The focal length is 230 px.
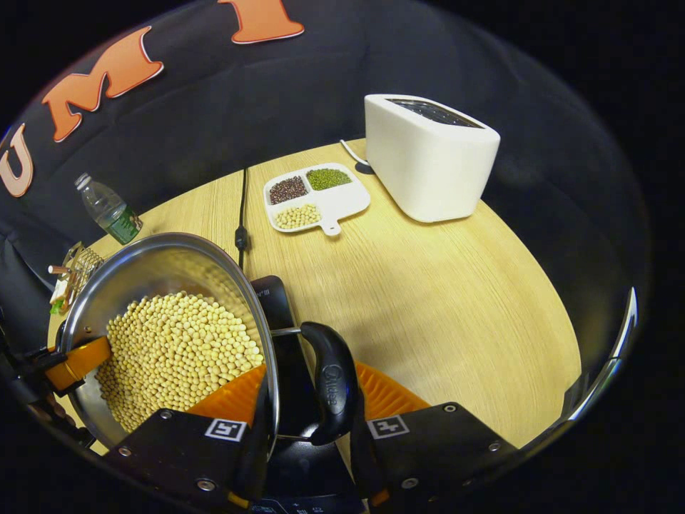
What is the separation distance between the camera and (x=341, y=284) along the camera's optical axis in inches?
9.28

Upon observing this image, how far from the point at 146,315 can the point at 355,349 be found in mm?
228

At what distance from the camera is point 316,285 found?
0.784ft

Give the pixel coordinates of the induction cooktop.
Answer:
(273, 303)

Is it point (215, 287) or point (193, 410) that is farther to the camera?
point (215, 287)

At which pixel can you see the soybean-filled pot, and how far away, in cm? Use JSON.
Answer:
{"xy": [165, 321], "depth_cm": 17.2}

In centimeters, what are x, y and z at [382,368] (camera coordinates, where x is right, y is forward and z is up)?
(4.0, 18.1, -11.1)

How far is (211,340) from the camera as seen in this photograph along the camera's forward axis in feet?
0.546

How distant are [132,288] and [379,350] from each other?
27.2cm

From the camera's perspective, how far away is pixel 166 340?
0.160m

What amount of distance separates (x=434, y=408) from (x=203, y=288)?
211mm

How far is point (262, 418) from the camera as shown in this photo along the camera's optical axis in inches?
2.77

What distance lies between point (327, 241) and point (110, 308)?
289 mm

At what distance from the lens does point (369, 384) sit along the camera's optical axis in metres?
0.106

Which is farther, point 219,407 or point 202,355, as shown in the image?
point 202,355

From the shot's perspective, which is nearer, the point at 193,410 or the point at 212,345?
the point at 193,410

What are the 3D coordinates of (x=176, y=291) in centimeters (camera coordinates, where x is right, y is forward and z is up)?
(-17.3, 19.2, -4.2)

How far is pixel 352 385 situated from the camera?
0.104 meters

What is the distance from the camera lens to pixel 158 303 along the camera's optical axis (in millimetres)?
181
